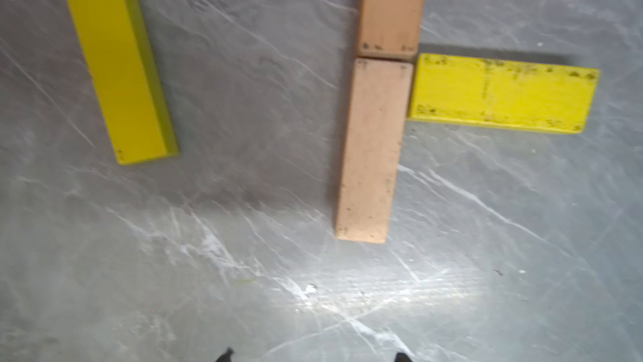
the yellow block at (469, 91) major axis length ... 88 millimetres
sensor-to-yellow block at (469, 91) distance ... 131 millimetres
